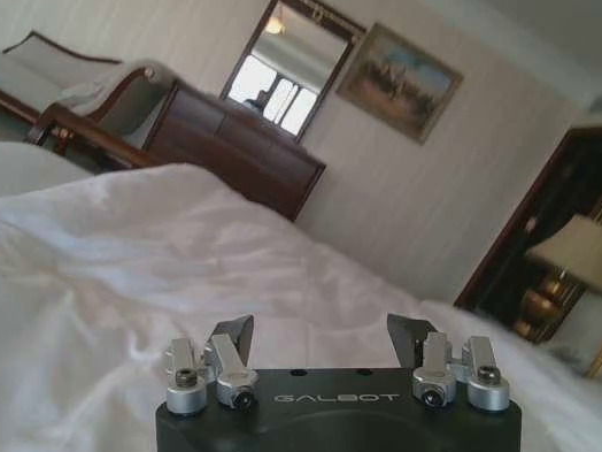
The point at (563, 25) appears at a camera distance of 117.8 in.
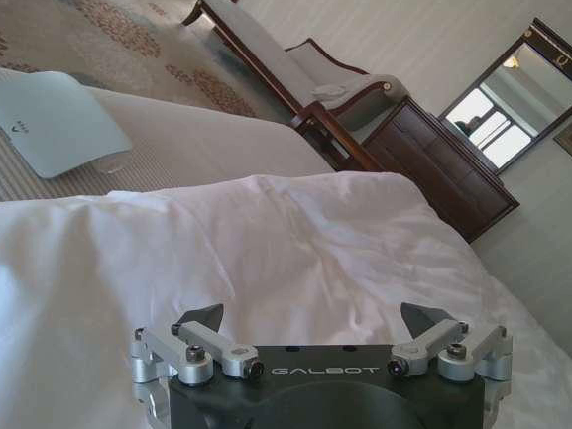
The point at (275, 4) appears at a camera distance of 145.8 in.
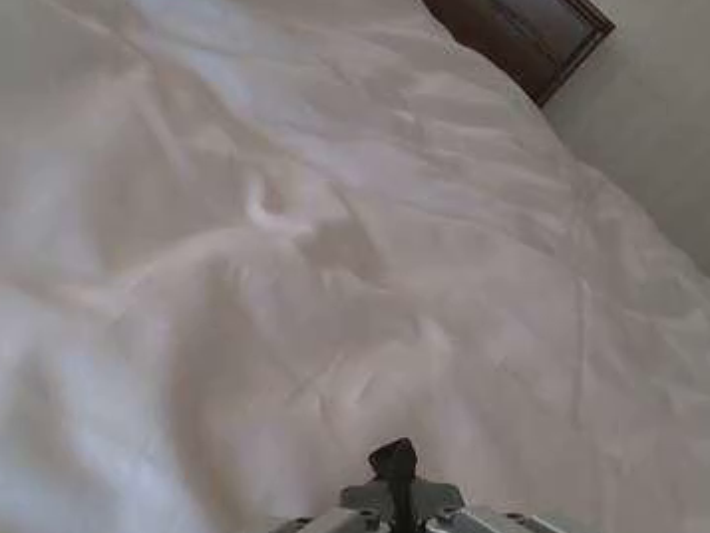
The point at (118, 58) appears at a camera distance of 15.3 in.
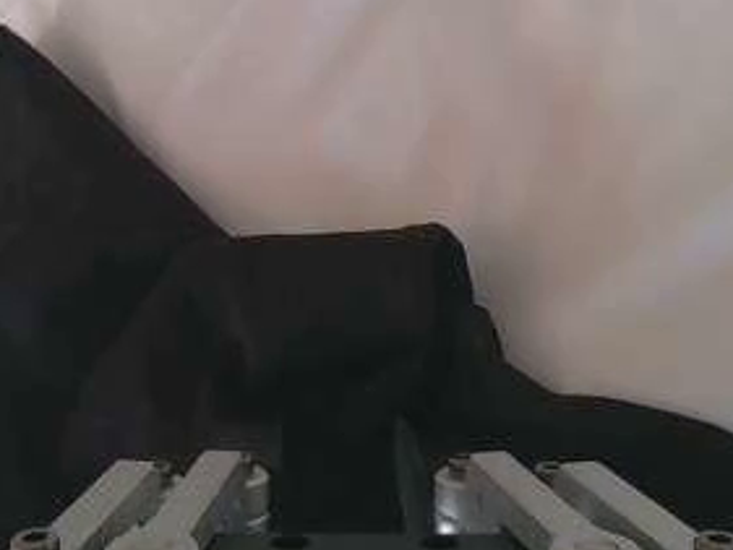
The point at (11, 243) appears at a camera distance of 11.2 in.
